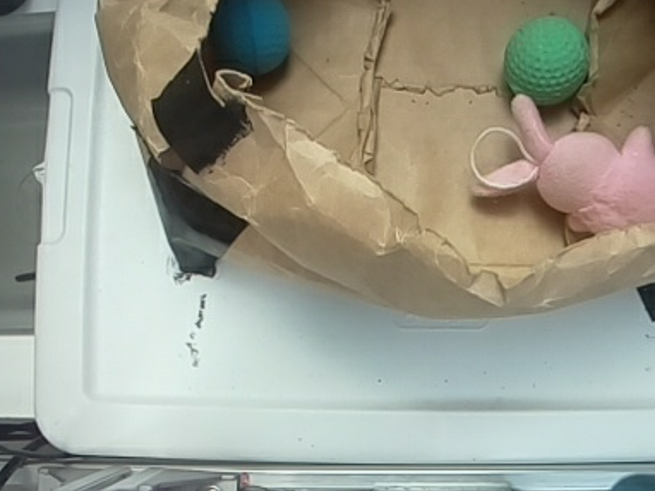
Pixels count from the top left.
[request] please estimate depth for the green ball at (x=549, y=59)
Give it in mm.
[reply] Close to 262 mm.
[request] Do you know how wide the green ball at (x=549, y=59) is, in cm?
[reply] 4.0 cm
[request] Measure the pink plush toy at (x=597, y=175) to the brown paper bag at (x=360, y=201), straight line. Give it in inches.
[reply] Looks like 5.8 in.
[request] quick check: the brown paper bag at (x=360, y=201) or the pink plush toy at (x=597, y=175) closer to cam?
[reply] The brown paper bag is closer to the camera.
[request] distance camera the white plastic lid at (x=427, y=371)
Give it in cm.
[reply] 28.6 cm from the camera.
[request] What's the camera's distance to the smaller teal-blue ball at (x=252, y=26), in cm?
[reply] Depth: 26.3 cm.
